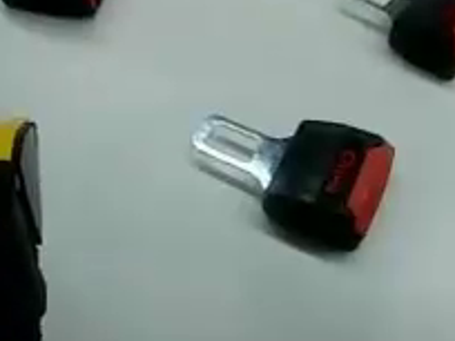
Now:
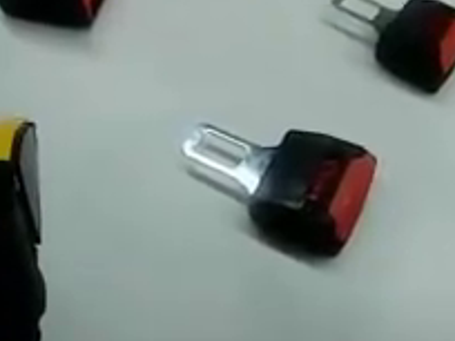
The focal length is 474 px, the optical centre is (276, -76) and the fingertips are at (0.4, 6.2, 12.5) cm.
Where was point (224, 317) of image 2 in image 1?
[237, 316]
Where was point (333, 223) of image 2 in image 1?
[352, 217]
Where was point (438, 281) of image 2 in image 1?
out of view
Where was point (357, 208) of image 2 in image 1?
[376, 200]
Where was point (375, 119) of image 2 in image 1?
[390, 107]
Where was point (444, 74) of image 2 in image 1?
out of view
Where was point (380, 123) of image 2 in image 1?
[395, 112]
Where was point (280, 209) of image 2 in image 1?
[295, 202]
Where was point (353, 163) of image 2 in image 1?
[371, 154]
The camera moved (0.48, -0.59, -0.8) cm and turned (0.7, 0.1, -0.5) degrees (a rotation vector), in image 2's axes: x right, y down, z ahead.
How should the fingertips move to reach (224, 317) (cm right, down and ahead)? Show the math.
Match in image 1: (237, 316)
Lens distortion: too large to triangulate
Depth ~ 15.3 cm
Right of the camera ~ -2.3 cm
Down from the camera ~ 17.3 cm
Offset = (right, down, depth) - fingertips = (-2.3, 17.3, 15.3) - (0.4, 6.2, 12.5) = (-2.7, 11.1, 2.8) cm
Is that point where the fingertips would close? no
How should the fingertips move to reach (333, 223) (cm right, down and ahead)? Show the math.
Match in image 1: (352, 217)
Lens distortion: too large to triangulate
Depth ~ 17.2 cm
Right of the camera ~ 2.4 cm
Down from the camera ~ 12.8 cm
Offset = (right, down, depth) - fingertips = (2.4, 12.8, 17.2) - (0.4, 6.2, 12.5) = (2.0, 6.6, 4.7) cm
Is that point where the fingertips would close? no
